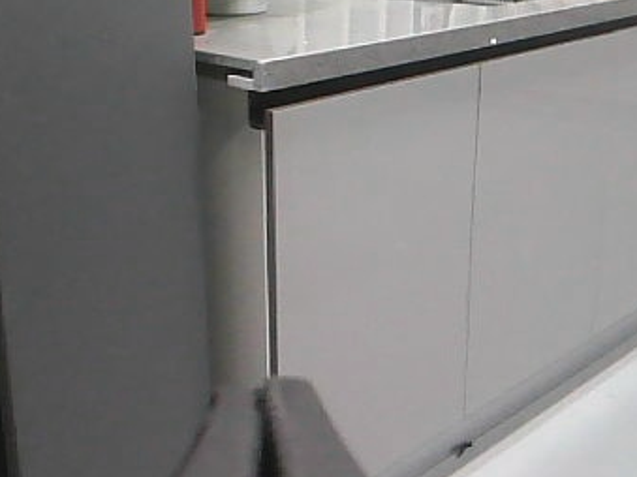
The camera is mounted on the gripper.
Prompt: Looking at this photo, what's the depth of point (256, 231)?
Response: 4.0ft

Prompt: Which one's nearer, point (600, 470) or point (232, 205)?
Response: point (232, 205)

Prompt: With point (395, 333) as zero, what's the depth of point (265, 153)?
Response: -1.2ft

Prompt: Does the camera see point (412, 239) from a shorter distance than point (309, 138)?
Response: no

